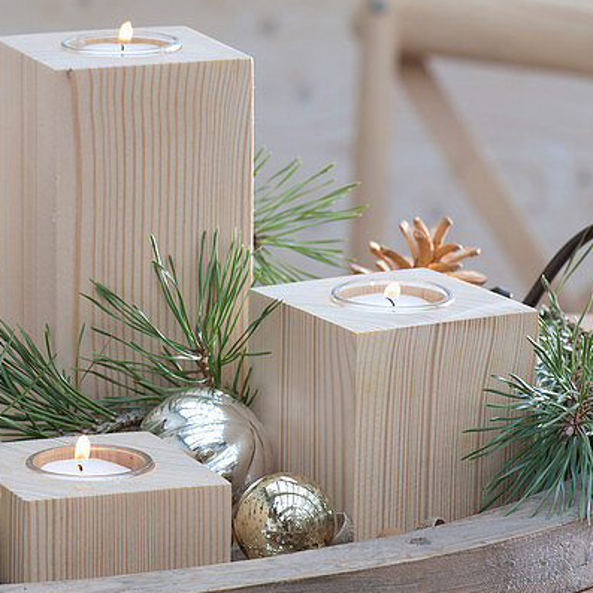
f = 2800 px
Q: I'd like the distance from the camera to the wooden block in background at pixel 112,172. In centimeters, please.
A: 105.7 centimeters
Q: Estimate the camera's range to point 139,73. In centimeters, please.
A: 105.0 centimeters
Q: What depth would a depth sensor at the camera report for point 266,581? In centimeters, please.
A: 96.1 centimeters
